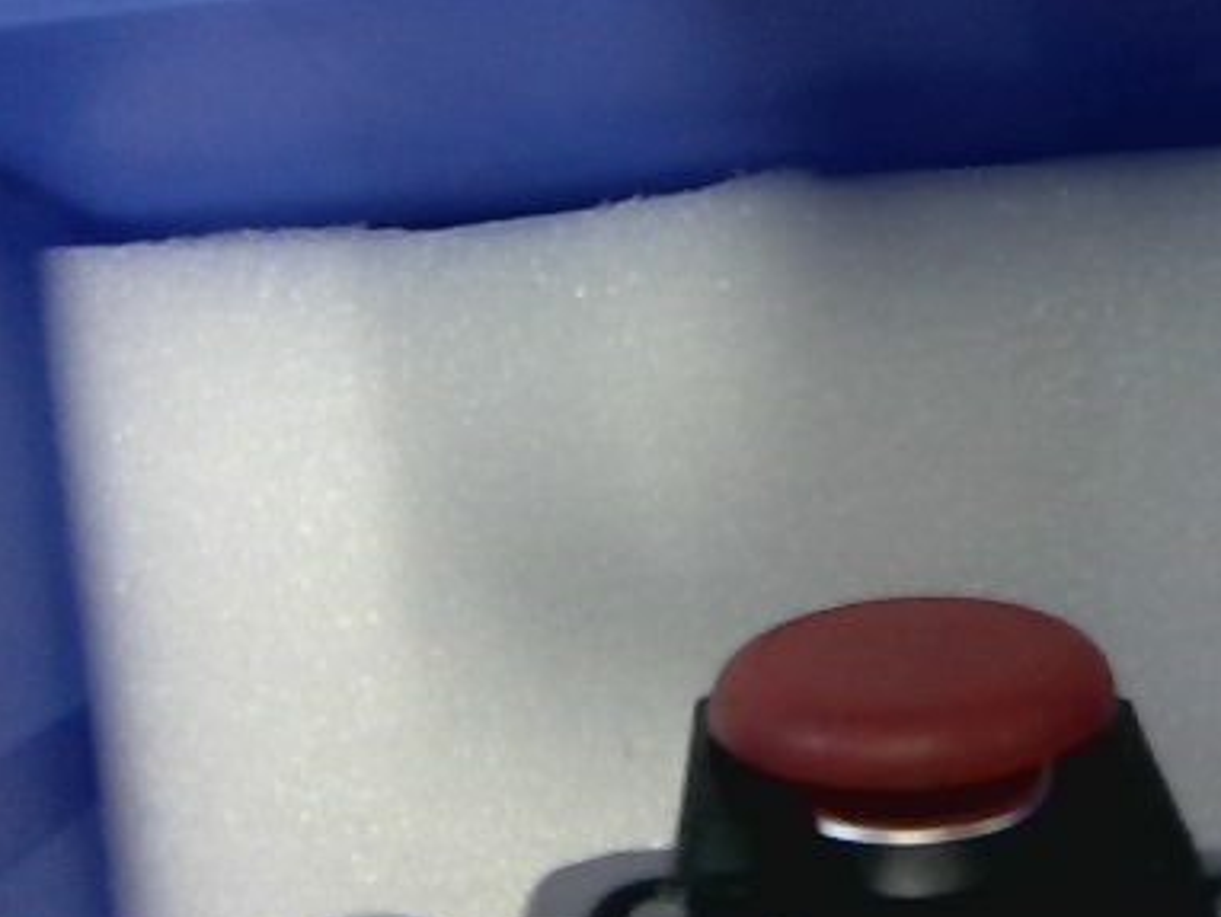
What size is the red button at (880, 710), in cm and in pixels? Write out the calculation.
Real size: about 3.7 cm
Opposite edges: (711, 710), (1113, 710)
Size in pixels = 1113 - 711 = 402 px
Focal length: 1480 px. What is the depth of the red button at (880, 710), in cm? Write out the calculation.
Depth = focal length * real size / size in pixels = 1480 * 3.7 / 402 = 13.6 cm
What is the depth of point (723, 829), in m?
0.129
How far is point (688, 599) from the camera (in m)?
0.169
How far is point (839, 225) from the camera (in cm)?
16.8
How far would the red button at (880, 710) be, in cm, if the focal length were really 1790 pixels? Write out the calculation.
Depth = focal length * real size / size in pixels = 1790 * 3.7 / 402 = 16.5 cm
